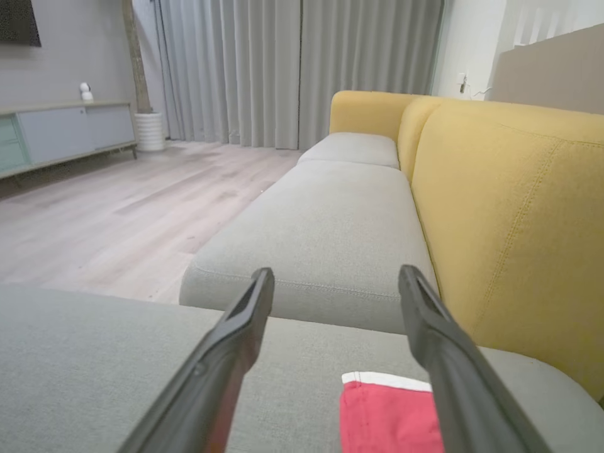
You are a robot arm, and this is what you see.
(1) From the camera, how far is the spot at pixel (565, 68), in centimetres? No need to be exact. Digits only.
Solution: 84
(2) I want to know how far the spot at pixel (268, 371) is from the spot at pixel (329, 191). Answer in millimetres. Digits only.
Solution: 765
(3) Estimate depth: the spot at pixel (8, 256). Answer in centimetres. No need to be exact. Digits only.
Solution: 137
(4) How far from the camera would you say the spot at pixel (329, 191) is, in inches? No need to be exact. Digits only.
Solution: 42
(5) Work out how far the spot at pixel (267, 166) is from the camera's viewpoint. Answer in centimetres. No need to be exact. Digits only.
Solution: 296
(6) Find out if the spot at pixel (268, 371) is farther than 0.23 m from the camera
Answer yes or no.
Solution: Yes
